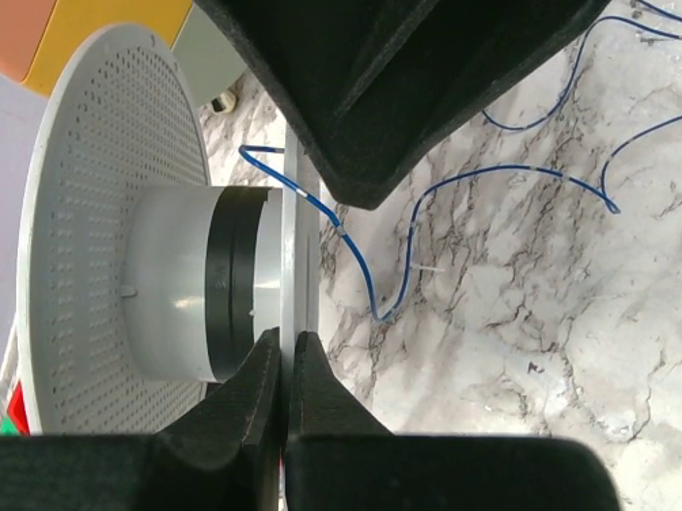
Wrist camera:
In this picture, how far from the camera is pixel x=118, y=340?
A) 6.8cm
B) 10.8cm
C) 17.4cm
C
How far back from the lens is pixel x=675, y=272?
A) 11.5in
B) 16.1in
A
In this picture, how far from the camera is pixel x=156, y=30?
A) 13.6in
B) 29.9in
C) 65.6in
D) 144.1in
A
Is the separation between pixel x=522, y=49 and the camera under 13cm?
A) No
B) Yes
B
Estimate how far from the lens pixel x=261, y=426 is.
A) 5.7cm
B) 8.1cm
B
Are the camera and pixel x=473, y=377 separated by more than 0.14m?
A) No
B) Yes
B
